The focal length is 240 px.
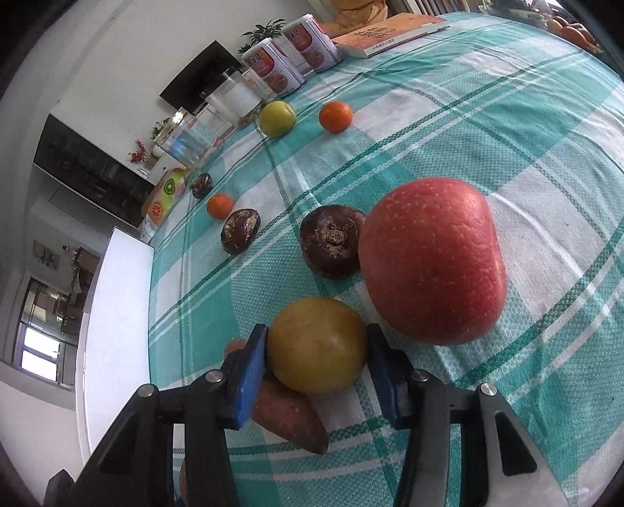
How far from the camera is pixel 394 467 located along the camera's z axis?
0.087m

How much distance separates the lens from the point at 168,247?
1.175 feet

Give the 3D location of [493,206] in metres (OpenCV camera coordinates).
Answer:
(0.107, -0.037, 0.112)

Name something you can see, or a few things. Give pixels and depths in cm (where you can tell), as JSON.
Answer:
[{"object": "green-yellow fruit", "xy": [277, 118], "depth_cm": 25.5}, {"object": "fruit-print box", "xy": [165, 196], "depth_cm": 41.3}, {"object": "book", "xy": [390, 36]}, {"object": "yellow-green round fruit", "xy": [316, 345], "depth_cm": 9.5}, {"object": "big red apple", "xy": [431, 259], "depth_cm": 6.6}, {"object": "dark water chestnut", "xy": [331, 239]}]

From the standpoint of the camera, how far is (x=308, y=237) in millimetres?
143

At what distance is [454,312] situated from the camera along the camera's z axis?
0.217 feet

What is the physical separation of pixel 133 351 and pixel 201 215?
0.222 m

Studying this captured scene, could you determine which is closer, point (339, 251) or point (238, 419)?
point (238, 419)

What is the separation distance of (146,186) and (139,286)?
3.053 metres

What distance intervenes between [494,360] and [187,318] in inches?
10.89

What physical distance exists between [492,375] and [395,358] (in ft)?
0.179

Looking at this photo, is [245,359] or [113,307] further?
[113,307]

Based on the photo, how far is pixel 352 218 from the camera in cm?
13.9

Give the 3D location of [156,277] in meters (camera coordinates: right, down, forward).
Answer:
(-0.269, 0.014, 0.342)

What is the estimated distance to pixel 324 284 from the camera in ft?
0.516

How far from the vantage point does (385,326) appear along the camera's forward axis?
12.4 cm

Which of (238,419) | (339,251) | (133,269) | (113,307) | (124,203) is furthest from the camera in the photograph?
(124,203)

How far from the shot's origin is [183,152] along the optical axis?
0.381 metres
